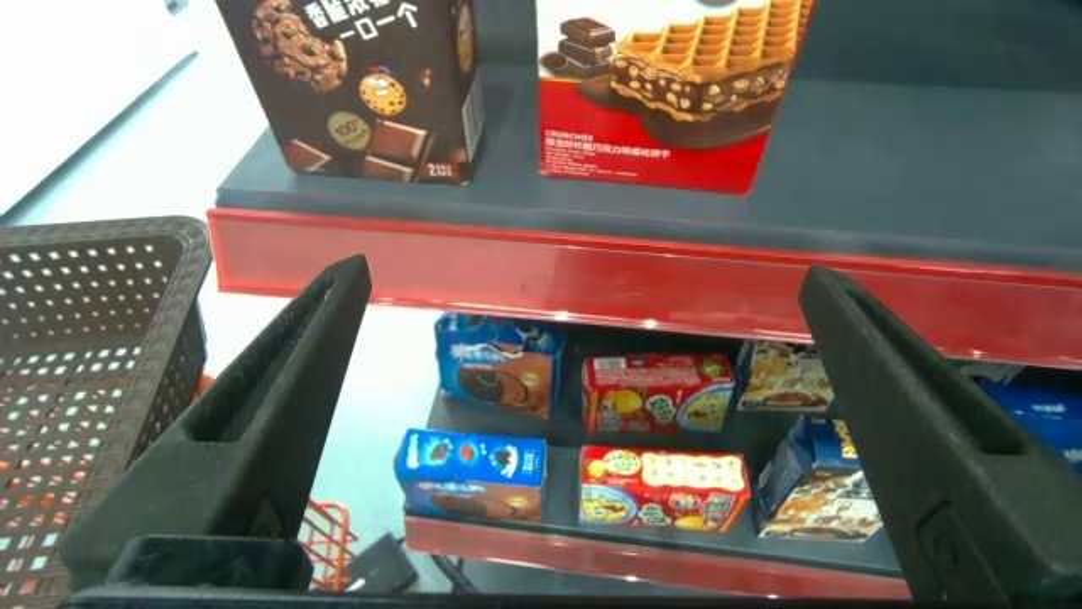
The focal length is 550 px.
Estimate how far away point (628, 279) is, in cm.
23.3
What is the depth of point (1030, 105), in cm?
28.5
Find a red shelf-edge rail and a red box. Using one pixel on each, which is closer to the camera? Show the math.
Red shelf-edge rail: at (998, 313), depth: about 22.1 cm
Red box: at (663, 489), depth: about 47.7 cm
Depths: 22.1 < 47.7
Answer: red shelf-edge rail
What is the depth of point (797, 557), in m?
0.493
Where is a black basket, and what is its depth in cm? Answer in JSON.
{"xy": [103, 340], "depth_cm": 37.2}
